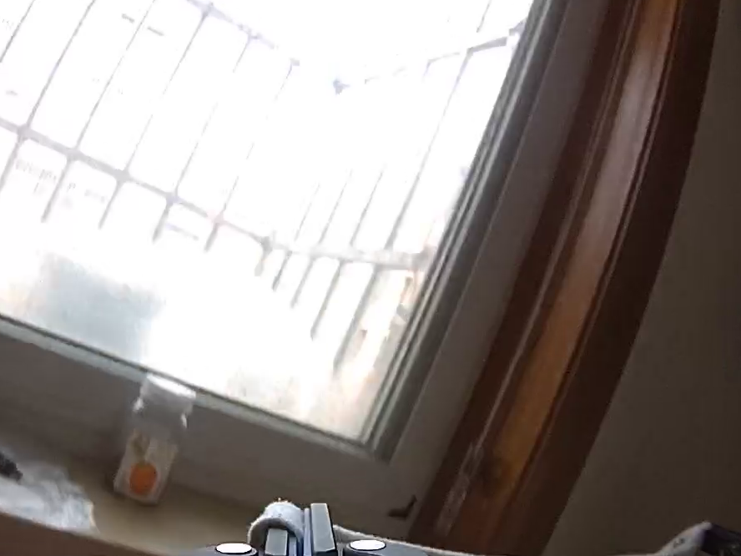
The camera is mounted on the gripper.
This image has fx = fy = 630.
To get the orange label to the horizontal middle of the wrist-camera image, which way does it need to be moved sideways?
right

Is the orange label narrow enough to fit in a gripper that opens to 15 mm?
Nope.

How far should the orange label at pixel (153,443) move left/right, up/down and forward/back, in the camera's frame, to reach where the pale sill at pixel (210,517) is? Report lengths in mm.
right: 35, down: 63, forward: 37

